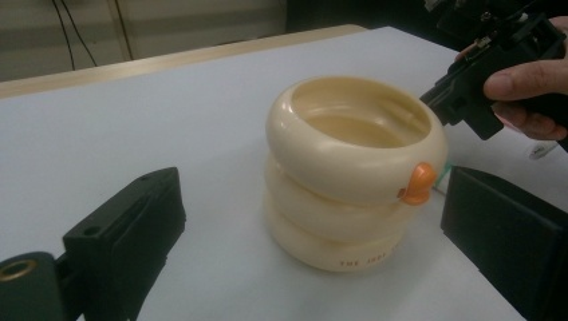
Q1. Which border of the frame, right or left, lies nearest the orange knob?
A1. right

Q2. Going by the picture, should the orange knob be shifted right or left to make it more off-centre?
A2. right

